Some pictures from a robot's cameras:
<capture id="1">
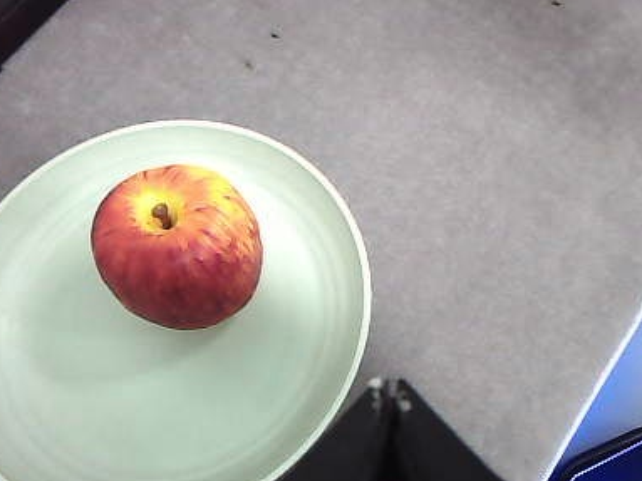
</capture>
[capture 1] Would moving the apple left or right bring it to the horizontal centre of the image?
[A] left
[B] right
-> [B]
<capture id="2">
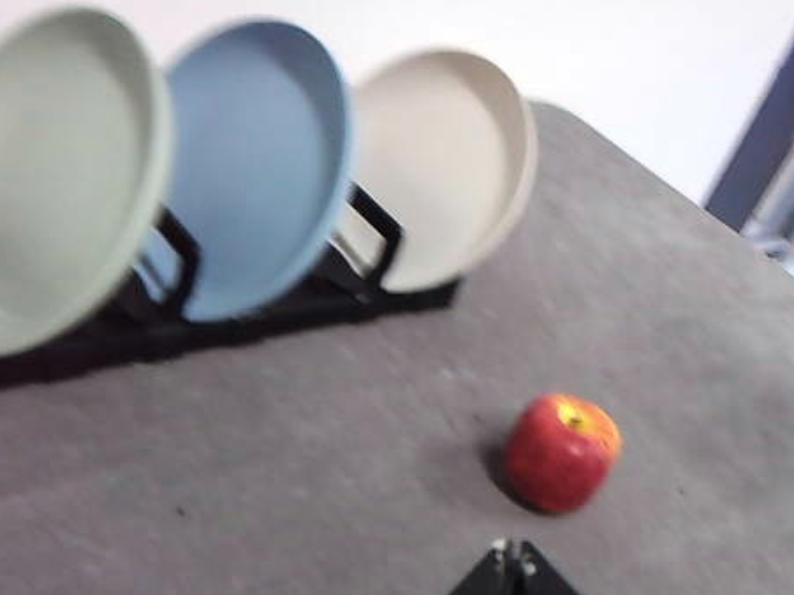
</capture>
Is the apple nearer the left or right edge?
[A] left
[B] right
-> [B]
